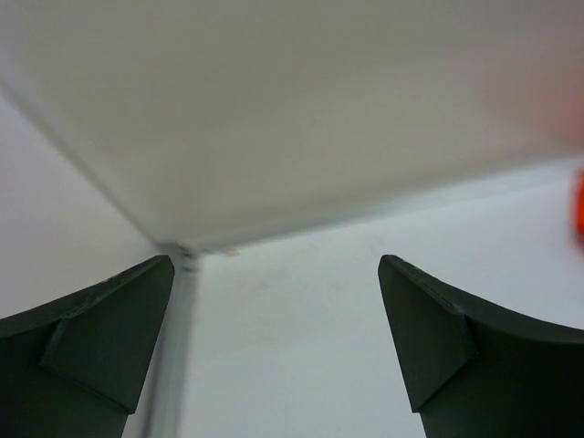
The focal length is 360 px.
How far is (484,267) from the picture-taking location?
1.516ft

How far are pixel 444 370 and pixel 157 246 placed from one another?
65.0 cm

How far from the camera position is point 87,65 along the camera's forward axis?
1.324 feet

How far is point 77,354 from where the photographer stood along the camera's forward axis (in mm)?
84

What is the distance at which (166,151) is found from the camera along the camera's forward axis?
50.5 cm

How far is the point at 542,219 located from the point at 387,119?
252 millimetres

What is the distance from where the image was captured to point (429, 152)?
519 millimetres

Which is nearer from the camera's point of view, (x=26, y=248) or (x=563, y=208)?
(x=26, y=248)

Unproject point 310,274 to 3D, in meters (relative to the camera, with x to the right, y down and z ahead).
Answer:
(0.038, 0.075, 0.532)

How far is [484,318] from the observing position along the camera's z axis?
0.079 meters

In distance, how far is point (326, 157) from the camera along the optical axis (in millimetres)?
519

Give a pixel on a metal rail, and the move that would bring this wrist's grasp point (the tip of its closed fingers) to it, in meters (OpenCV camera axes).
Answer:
[173,366], offset (-0.156, 0.189, 0.361)

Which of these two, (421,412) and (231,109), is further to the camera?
(231,109)

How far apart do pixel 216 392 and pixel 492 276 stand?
388 mm

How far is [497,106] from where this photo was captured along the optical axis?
1.510 feet

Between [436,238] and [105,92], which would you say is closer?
[105,92]

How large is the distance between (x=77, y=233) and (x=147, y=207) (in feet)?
0.408

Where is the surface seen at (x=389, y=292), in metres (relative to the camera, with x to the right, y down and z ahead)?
(0.040, 0.026, 0.136)
